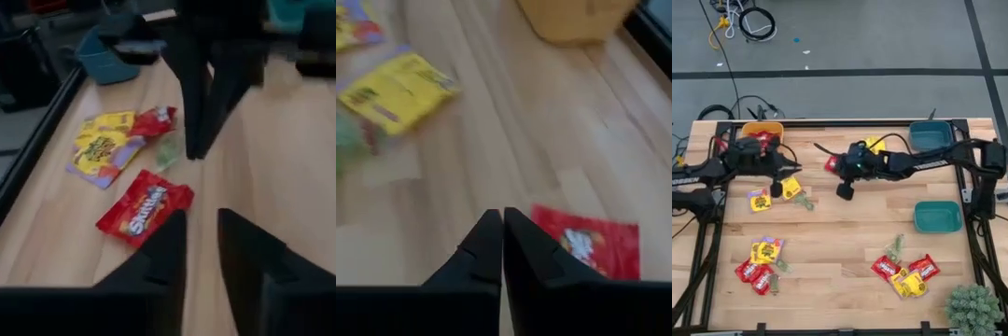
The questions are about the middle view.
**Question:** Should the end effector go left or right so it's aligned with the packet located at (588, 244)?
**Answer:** Right.

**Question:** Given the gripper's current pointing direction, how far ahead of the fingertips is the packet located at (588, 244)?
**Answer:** Around 2.8 in.

